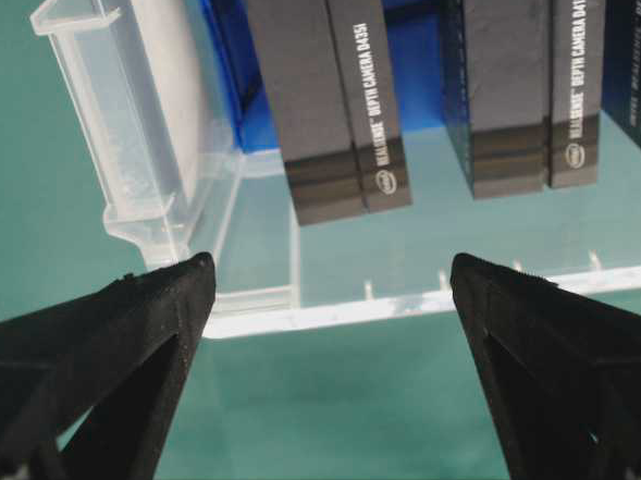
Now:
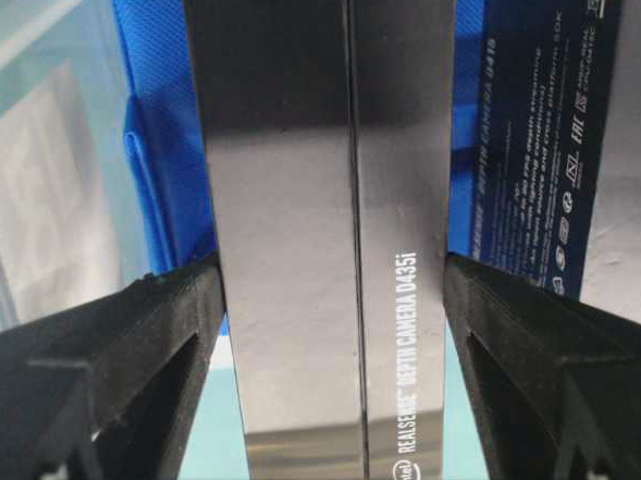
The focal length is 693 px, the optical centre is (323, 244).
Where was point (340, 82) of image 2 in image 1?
out of view
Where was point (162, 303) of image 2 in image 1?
on the gripper
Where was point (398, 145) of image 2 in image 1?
out of view
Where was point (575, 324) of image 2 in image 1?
on the gripper
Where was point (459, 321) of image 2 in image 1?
on the gripper
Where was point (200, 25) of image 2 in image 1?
out of view
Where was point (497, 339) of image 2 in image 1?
on the gripper
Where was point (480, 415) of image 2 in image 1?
on the gripper
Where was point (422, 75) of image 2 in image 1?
out of view
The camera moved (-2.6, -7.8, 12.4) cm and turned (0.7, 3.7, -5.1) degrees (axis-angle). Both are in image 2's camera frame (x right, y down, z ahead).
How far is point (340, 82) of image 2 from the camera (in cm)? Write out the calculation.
In image 1: out of view, so can't triangulate
Depth by eye ≈ 13.4 cm
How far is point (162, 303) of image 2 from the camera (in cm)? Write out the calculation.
In image 1: it moves with the camera, so can't triangulate
Depth by eye ≈ 12.5 cm
